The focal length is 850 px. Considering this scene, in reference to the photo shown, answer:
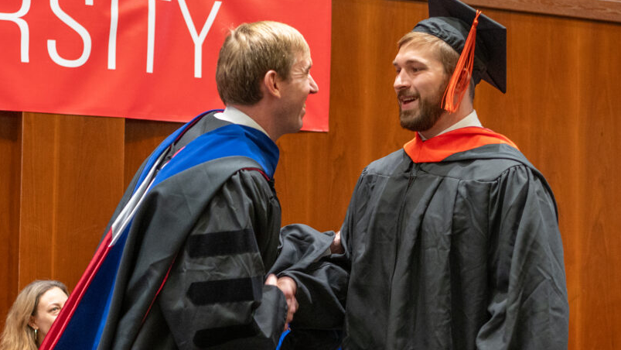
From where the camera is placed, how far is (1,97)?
412 centimetres

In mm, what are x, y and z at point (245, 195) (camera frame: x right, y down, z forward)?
(-158, 50, 2095)

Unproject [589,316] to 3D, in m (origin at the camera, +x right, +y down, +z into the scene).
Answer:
(1.68, 0.85, 5.04)

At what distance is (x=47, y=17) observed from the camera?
4.18m

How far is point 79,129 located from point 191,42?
71cm

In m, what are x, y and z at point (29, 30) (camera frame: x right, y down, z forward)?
(-1.33, -0.68, 4.16)

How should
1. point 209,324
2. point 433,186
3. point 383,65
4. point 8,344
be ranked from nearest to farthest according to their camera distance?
point 209,324
point 433,186
point 8,344
point 383,65

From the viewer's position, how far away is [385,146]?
4757 mm

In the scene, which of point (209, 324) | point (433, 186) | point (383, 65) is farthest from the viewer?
point (383, 65)

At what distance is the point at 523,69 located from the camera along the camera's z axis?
5024mm

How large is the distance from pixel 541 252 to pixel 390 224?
18.3 inches

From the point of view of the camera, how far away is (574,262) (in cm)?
503

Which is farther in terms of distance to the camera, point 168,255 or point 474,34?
point 474,34

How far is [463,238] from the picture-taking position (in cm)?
227

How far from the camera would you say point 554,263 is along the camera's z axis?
2.17 m

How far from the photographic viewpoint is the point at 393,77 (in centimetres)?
478

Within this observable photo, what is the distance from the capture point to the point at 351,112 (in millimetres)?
4723

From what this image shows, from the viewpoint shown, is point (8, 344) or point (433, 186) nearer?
point (433, 186)

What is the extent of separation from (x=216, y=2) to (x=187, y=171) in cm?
250

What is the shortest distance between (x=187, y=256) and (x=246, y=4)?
105 inches

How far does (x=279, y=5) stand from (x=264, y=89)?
7.57ft

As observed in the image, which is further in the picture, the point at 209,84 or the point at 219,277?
the point at 209,84

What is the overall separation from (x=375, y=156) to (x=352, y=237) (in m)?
2.17
